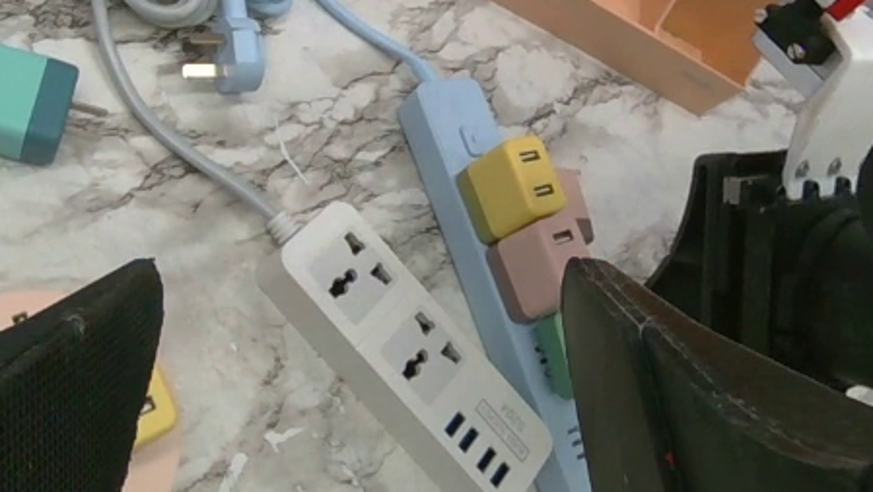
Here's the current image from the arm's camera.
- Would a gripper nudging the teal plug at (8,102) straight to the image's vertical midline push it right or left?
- Right.
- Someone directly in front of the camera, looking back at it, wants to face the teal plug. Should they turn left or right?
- Right.
